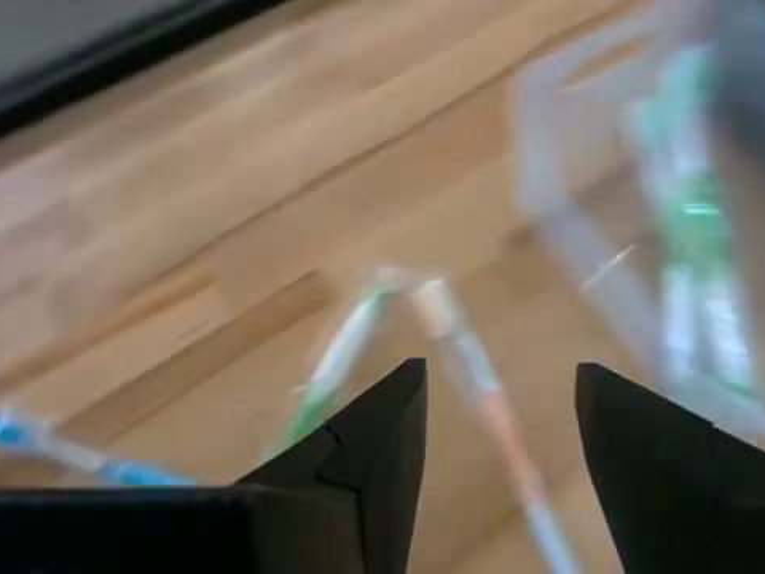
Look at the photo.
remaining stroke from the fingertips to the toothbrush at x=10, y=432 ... 5 in
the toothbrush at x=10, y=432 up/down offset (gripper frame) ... 4 in down
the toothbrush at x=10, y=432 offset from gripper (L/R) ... 9 in left
